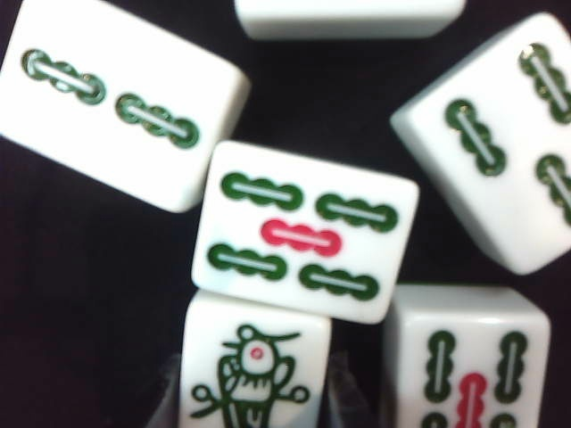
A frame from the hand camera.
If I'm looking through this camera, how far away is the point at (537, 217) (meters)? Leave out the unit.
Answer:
0.083
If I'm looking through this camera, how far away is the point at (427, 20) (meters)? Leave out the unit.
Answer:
0.080
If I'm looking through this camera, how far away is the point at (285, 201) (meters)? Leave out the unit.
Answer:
0.083
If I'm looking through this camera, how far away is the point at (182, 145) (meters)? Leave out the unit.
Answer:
0.081
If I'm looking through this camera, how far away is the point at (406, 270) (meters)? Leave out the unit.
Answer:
0.107
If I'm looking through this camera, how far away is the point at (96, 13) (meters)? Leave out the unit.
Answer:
0.077
